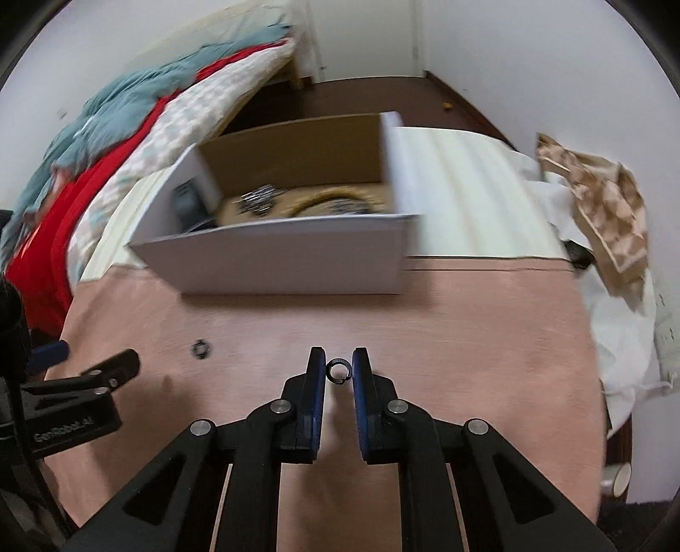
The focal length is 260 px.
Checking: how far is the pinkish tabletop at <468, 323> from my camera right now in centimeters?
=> 14.9 cm
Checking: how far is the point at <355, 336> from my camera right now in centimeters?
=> 15.5 cm
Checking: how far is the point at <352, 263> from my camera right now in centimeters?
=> 14.5 cm
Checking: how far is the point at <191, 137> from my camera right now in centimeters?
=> 43.4 cm
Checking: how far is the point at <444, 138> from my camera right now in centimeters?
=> 25.9 cm
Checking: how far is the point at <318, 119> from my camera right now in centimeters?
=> 17.9 cm
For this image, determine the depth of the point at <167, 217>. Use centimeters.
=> 17.4 cm
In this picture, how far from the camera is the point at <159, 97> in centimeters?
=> 46.5 cm
